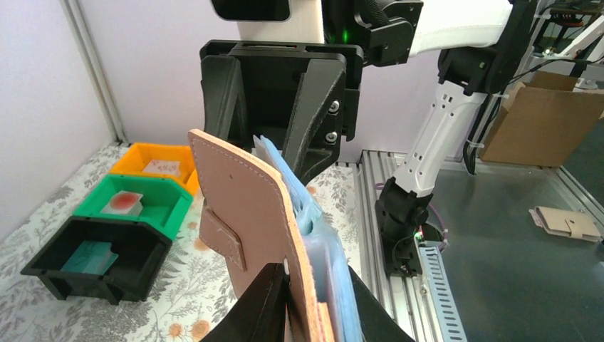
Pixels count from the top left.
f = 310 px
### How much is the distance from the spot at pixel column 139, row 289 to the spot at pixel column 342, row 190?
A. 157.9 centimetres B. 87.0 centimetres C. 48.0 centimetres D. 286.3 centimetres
C. 48.0 centimetres

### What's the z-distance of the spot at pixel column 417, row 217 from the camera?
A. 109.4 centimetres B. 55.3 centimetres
B. 55.3 centimetres

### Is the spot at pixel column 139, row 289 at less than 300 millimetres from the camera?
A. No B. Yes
A. No

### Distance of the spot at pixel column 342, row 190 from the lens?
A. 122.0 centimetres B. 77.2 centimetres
B. 77.2 centimetres

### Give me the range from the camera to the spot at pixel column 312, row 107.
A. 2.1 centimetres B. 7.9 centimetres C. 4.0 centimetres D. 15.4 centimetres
D. 15.4 centimetres

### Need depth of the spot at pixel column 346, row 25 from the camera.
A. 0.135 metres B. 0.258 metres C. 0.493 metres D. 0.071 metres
B. 0.258 metres

